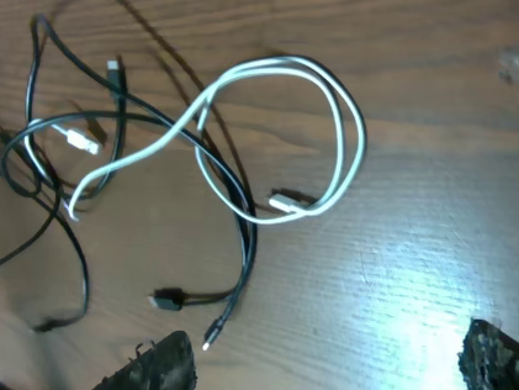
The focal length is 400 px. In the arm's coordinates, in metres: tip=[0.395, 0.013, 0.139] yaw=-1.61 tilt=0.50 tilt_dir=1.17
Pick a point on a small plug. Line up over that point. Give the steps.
Small plug: at (168, 298)
Spot straight below the gripper: (439, 222)
Offset right in the picture ~ -0.228 m
Offset up in the picture ~ -0.100 m
Picture right, in the arm's axes = (cos(yaw), sin(yaw)) = (cos(-1.61), sin(-1.61)) = (-0.039, -0.999)
Picture up, in the arm's axes = (-sin(yaw), cos(yaw)) = (0.999, -0.039)
Move = offset right * picture right + offset up * picture up = -0.228 * (-0.039, -0.999) + (-0.100) * (0.999, -0.039) = (-0.091, 0.232) m
Target = tip + move = (0.395, 0.013) + (-0.091, 0.232) = (0.304, 0.245) m
Distance to move = sqrt((-0.091)**2 + 0.232**2) = 0.249 m
Lined up before the move (within 0.02 m)? 0.249 >= 0.02, so no
